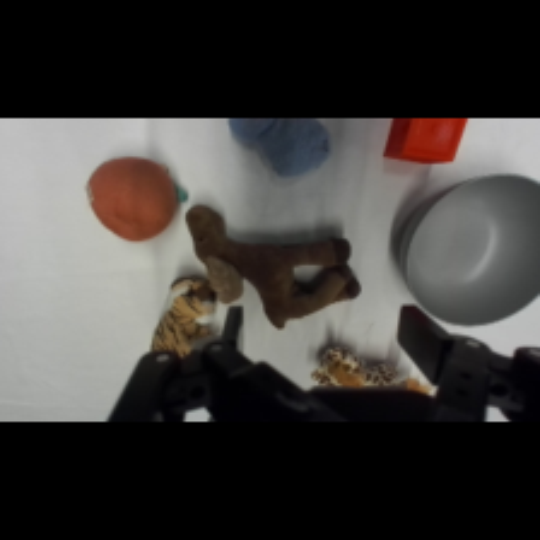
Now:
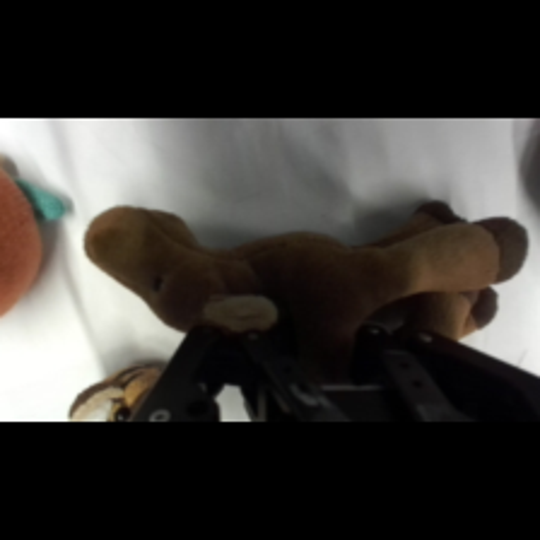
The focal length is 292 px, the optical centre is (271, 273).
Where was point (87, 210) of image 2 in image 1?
[194, 200]
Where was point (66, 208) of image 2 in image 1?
[184, 196]
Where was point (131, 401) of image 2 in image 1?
[195, 288]
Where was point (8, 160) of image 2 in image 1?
[166, 167]
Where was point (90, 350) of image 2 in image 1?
[174, 263]
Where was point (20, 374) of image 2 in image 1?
[137, 265]
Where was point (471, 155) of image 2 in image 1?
[369, 225]
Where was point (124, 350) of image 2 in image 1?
[189, 267]
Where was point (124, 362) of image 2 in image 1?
[187, 273]
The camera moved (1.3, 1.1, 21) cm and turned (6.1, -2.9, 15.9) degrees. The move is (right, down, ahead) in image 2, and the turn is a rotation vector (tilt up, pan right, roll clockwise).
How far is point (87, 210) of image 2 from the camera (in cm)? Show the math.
Same point in image 1: (194, 200)
Lens distortion: small
Without the rotation = (194, 200) rotated by (-6.1, 2.9, -15.9) degrees = (198, 254)
Disparity in x = 198 - 87 = 111 px
Pixels from centre = 198 - 271 = -73 px
Depth = (focal length * move right - pixels from centre * move ahead) / disparity = (292 * 1.3 - (-73) * 21) / 111 = (379.6 - (-1533)) / 111 = 1912.6 / 111 = 17.2 cm
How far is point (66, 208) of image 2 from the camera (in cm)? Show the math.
Same point in image 1: (184, 196)
Lens distortion: small
Without the rotation = (184, 196) rotated by (-6.1, 2.9, -15.9) degrees = (188, 253)
Disparity in x = 188 - 66 = 122 px
Pixels from centre = 188 - 271 = -83 px
Depth = (focal length * move right - pixels from centre * move ahead) / disparity = (292 * 1.3 - (-83) * 21) / 122 = (379.6 - (-1743)) / 122 = 2122.6 / 122 = 17.4 cm
